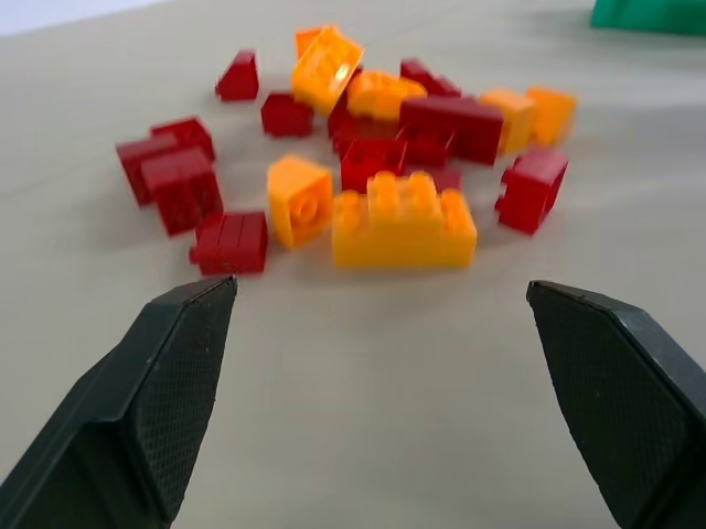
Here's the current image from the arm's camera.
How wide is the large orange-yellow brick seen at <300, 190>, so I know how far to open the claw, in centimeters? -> 3.0 cm
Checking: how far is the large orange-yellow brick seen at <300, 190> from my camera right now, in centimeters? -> 18.9 cm
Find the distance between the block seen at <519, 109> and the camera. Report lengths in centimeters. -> 24.7 cm
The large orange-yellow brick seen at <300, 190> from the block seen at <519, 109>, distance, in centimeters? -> 14.3 cm
